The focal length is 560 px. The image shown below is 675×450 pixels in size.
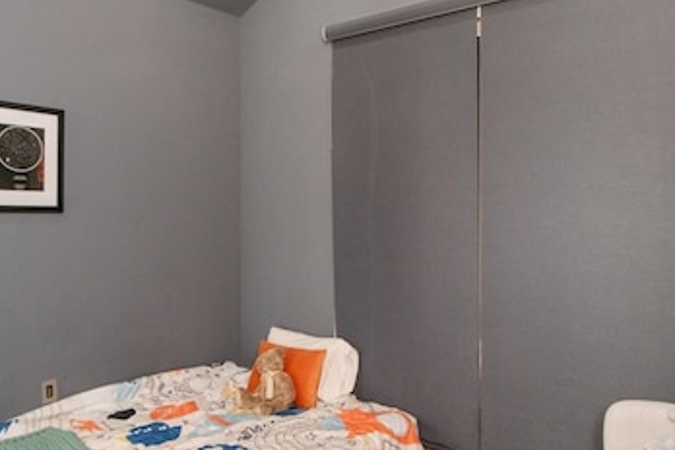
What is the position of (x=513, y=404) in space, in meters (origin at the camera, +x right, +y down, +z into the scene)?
(0.83, 0.84, 2.67)

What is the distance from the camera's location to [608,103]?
2388 mm

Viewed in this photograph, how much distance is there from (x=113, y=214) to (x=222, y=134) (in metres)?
0.93

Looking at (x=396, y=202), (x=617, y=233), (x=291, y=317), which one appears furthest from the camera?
(x=291, y=317)

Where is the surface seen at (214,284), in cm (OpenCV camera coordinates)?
(-81, 39, 370)

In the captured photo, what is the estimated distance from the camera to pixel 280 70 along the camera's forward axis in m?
3.62

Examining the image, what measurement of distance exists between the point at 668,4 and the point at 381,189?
1.54 m

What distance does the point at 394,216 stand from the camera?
3054 mm

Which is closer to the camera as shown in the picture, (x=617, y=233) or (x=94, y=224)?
(x=617, y=233)

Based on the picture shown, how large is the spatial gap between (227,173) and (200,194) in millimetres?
267

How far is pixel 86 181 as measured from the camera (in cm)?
304

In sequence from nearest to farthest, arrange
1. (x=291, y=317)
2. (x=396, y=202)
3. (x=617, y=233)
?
(x=617, y=233)
(x=396, y=202)
(x=291, y=317)

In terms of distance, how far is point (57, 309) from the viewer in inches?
116

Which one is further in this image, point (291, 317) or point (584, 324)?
point (291, 317)

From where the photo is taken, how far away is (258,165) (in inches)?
148

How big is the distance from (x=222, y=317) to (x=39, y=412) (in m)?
1.26

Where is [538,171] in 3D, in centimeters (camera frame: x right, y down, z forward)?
(92, -24, 257)

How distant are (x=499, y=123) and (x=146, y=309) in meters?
2.24

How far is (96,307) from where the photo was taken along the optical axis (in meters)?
3.09

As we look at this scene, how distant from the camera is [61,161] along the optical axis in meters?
2.92

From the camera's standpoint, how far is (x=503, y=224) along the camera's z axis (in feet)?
8.78

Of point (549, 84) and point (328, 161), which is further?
point (328, 161)

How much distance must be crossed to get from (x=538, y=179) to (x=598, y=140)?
30 cm
